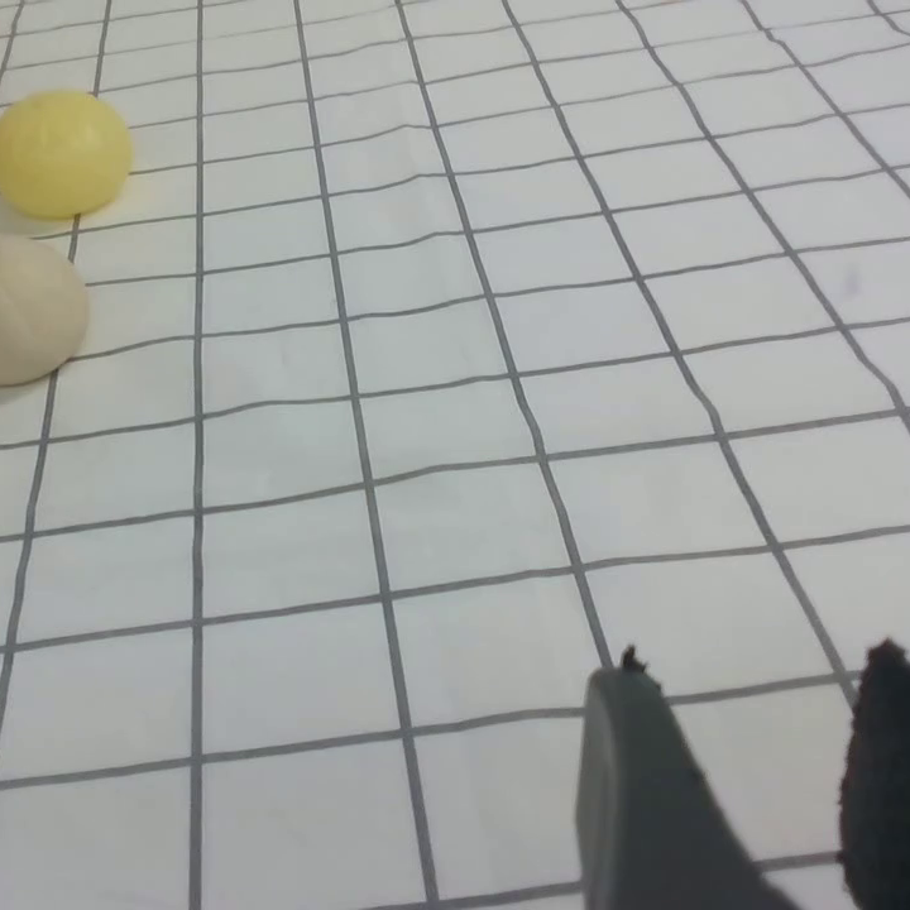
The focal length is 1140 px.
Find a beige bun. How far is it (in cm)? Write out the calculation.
Pixel: (5, 310)
Opposite edges: (5, 235), (5, 386)
Apparent size = 386 - 235 = 151 px
True size ≈ 4.7 cm
Distance = focal length × true size / apparent size = 1140 × 4.7 / 151 = 35.5 cm
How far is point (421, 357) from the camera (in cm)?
35.5
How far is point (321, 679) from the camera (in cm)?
27.2
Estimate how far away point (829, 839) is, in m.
0.225
